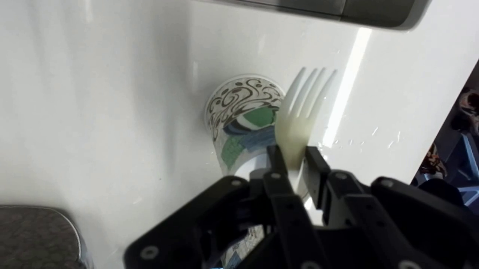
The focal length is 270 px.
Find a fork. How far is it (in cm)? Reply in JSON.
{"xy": [303, 100], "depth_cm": 17.3}
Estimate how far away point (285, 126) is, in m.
0.175
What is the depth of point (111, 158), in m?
0.296
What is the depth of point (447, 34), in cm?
27.5
